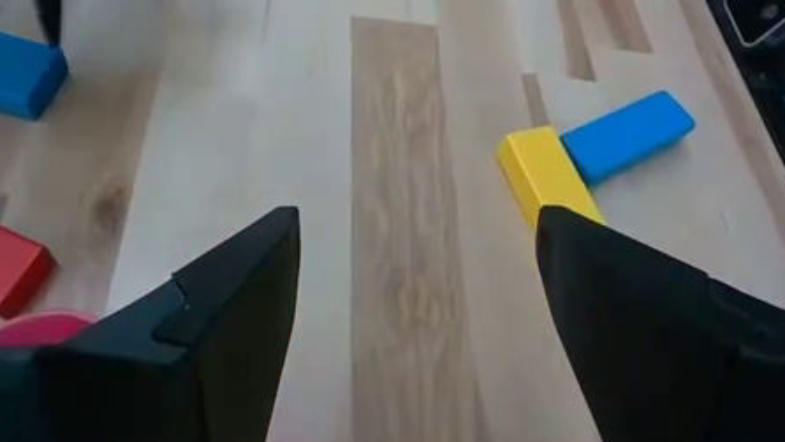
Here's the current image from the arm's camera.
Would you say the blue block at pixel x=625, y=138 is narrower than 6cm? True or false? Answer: true
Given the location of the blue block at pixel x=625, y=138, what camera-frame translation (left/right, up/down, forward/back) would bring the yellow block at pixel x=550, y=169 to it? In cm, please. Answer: right 4.2cm, then up 1.4cm, then forward 2.0cm
